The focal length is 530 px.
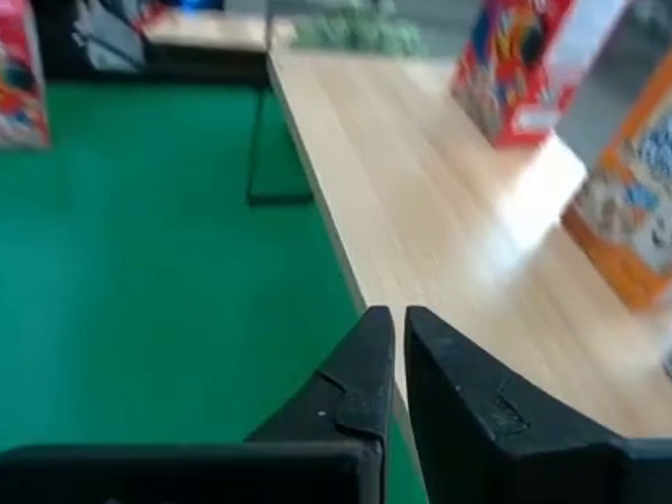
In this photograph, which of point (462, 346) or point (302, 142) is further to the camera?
point (302, 142)

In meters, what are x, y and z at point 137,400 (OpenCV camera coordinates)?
(-0.123, 0.092, 0.336)

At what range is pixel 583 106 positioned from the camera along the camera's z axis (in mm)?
2616

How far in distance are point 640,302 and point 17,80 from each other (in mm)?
462

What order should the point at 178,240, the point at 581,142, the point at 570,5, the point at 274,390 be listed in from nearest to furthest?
the point at 570,5 < the point at 274,390 < the point at 178,240 < the point at 581,142

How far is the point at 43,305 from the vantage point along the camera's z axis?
1.207 feet

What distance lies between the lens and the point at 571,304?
0.864ft

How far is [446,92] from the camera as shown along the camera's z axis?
0.389 m

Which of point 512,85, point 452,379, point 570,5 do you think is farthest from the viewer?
point 512,85

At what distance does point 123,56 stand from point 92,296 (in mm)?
298

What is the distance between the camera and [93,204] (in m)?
0.441

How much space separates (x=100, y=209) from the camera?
438mm

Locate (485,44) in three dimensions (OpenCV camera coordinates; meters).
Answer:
(0.099, -0.138, 0.347)

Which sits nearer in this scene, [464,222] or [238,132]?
[464,222]

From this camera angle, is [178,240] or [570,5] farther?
[178,240]

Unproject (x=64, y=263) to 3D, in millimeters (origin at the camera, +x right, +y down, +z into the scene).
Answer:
(-198, 8, 395)

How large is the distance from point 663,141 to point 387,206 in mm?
137

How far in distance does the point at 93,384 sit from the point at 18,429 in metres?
0.045

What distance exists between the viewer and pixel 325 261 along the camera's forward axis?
45.0cm

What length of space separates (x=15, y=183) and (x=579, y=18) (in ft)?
1.411

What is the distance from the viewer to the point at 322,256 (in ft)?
1.488

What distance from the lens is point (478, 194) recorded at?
12.23 inches

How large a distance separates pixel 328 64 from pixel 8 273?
10.59 inches
